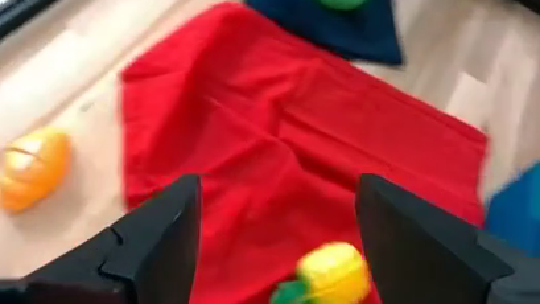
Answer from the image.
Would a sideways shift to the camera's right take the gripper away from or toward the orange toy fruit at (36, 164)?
Away from.
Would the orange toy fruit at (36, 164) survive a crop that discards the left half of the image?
No.
